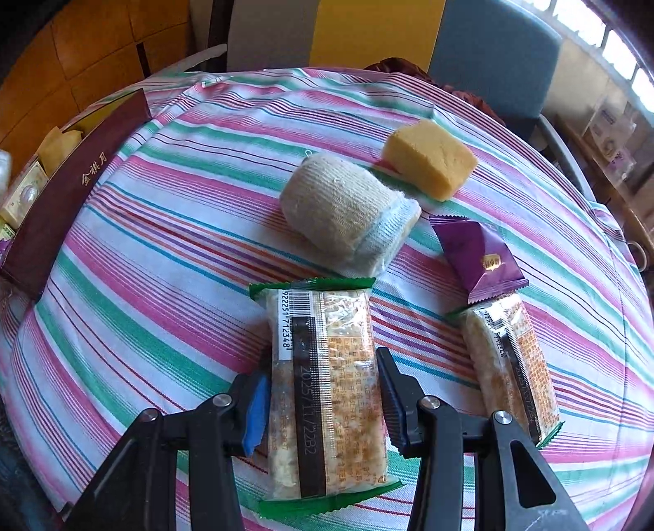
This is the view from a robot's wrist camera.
Question: Tell me the distance from the viewpoint to the purple packet seen at (x=478, y=257).
Answer: 12.3 centimetres.

Question: Measure how far the striped tablecloth seen at (x=161, y=228) and the green-edged cracker packet seen at (x=326, y=385) are from each other.
Answer: 14.9 centimetres.

Question: How long would a straight line from the rolled beige sock seen at (x=346, y=212) to the yellow sponge block seen at (x=429, y=157) be?
Answer: 9.1 centimetres.

Question: Would you say the green-edged cracker packet seen at (x=326, y=385) or the rolled beige sock seen at (x=346, y=212) is farther from the camera?
Answer: The rolled beige sock.

Question: Please compare the striped tablecloth seen at (x=161, y=228) and pixel (x=232, y=121) and say which is nearer to the camera.
Answer: The striped tablecloth seen at (x=161, y=228).

